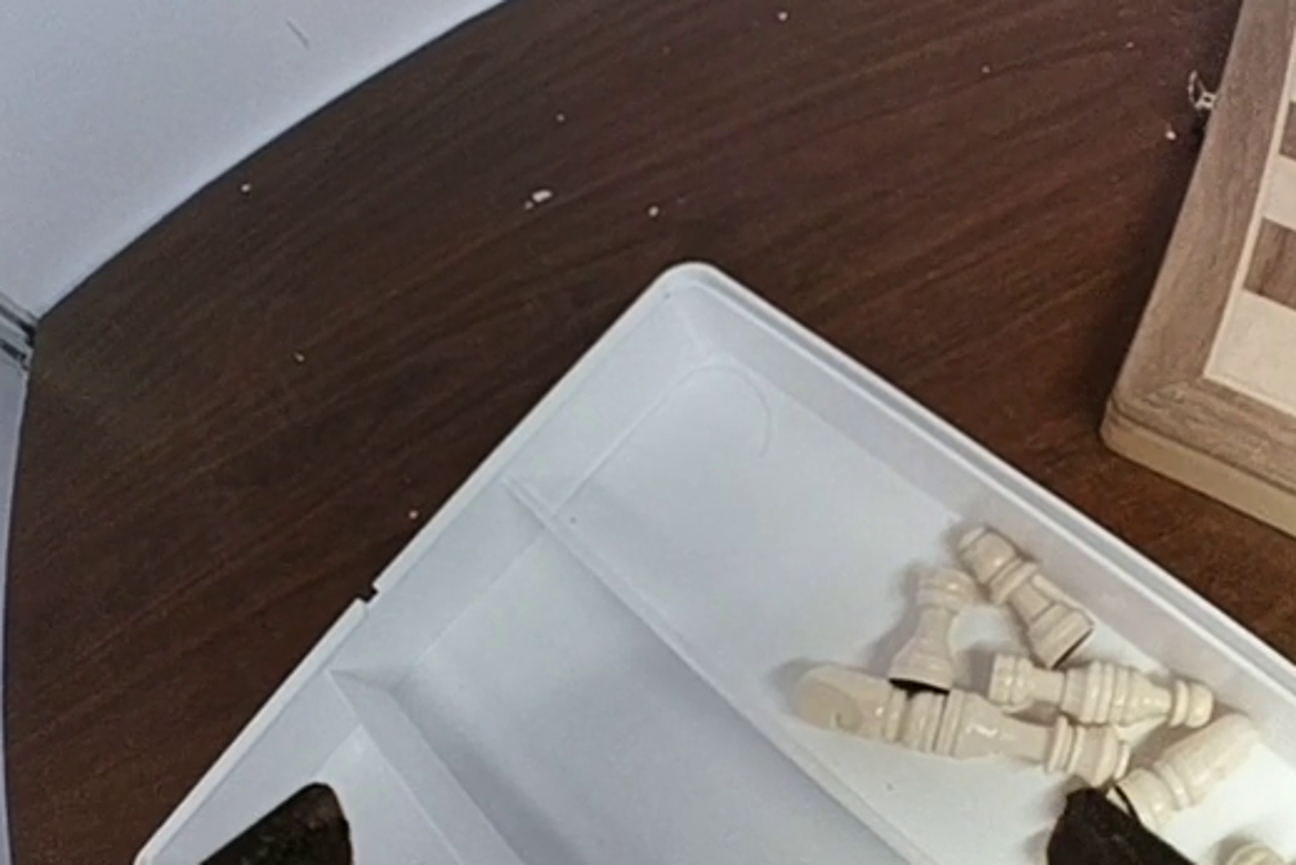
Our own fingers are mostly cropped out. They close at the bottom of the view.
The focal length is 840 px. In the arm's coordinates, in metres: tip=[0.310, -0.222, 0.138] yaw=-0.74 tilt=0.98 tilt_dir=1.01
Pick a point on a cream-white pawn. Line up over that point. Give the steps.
Cream-white pawn: pixel (938, 724)
Spot straight below the gripper: (828, 852)
Gap right in the image ≈ 0.030 m
Gap up in the image ≈ 0.030 m
Image right, in the arm's axes = (cos(yaw), sin(yaw)) = (cos(-0.74), sin(-0.74)) = (0.738, -0.674)
Image up, in the arm's axes = (-sin(yaw), cos(yaw)) = (0.674, 0.738)
Move = gap right × image right + gap up × image up = 0.030 × (0.738, -0.674) + 0.030 × (0.674, 0.738) = (0.042, 0.002) m
Goal = tip + move = (0.310, -0.222) + (0.042, 0.002) = (0.352, -0.220) m
Length of the move = √(0.042² + 0.002²) = 0.042 m
Lined up to begin with (within 0.02 m)? 0.042 ≥ 0.02, so no
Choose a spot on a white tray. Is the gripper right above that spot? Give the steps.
White tray: pixel (552, 731)
Spot straight below the gripper: (828, 852)
Gap right in the image ≈ -0.080 m
Gap up in the image ≈ 0.035 m
Image right, in the arm's axes = (cos(yaw), sin(yaw)) = (cos(-0.74), sin(-0.74)) = (0.738, -0.674)
Image up, in the arm's axes = (-sin(yaw), cos(yaw)) = (0.674, 0.738)
Move = gap right × image right + gap up × image up = -0.080 × (0.738, -0.674) + 0.035 × (0.674, 0.738) = (-0.035, 0.080) m
Goal = tip + move = (0.310, -0.222) + (-0.035, 0.080) = (0.275, -0.142) m
Length of the move = √((-0.035)² + 0.080²) = 0.087 m
Lined up (within 0.02 m)? 0.087 ≥ 0.02, so no
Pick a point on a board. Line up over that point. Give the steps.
Board: pixel (1294, 382)
Spot straight below the gripper: (828, 852)
Gap right in the image ≈ 0.142 m
Gap up in the image ≈ 0.103 m
Image right, in the arm's axes = (cos(yaw), sin(yaw)) = (cos(-0.74), sin(-0.74)) = (0.738, -0.674)
Image up, in the arm's axes = (-sin(yaw), cos(yaw)) = (0.674, 0.738)
Move = gap right × image right + gap up × image up = 0.142 × (0.738, -0.674) + 0.103 × (0.674, 0.738) = (0.174, -0.020) m
Goal = tip + move = (0.310, -0.222) + (0.174, -0.020) = (0.484, -0.242) m
Length of the move = √(0.174² + (-0.020)²) = 0.175 m
Lined up to begin with (within 0.02 m)? 0.175 ≥ 0.02, so no
